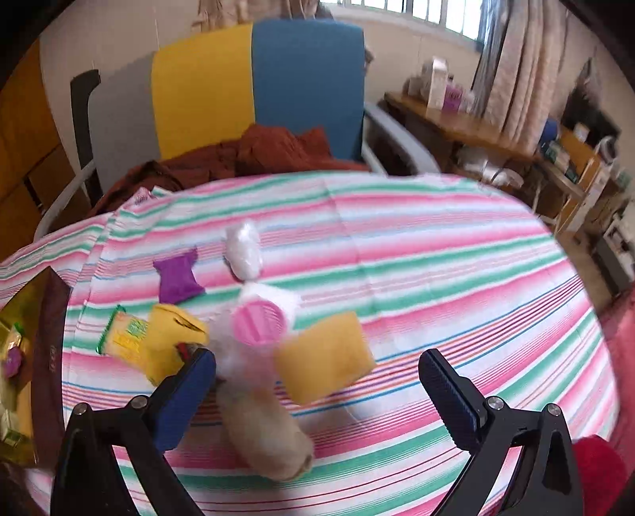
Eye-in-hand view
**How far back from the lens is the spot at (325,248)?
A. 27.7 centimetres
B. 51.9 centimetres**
A

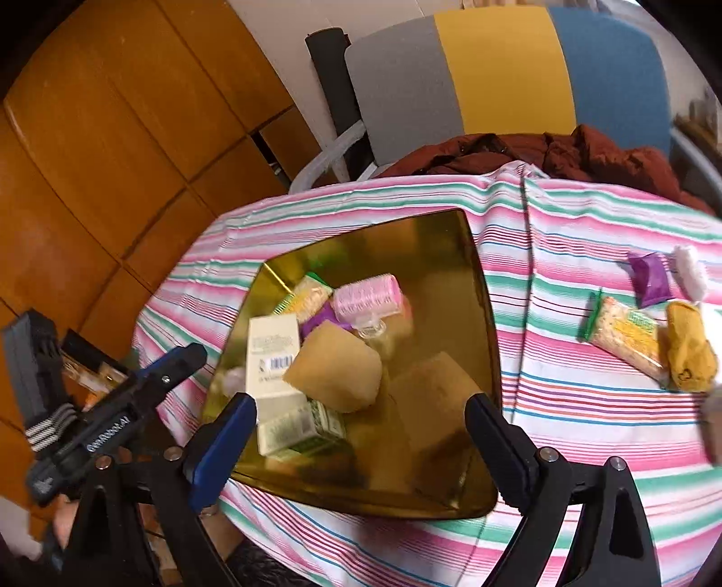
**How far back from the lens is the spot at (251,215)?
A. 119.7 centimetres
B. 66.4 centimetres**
B

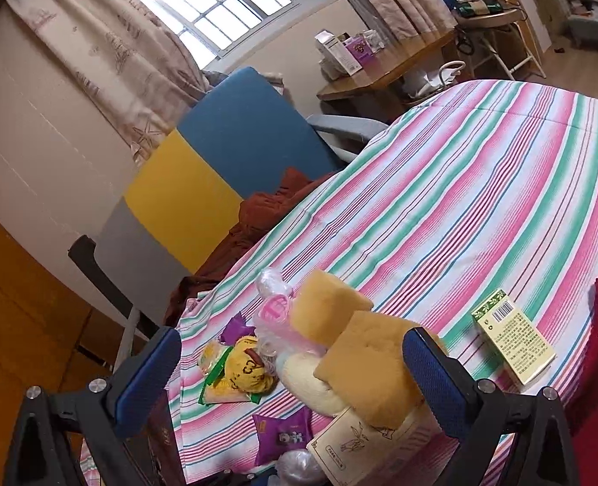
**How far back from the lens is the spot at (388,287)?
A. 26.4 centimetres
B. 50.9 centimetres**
A

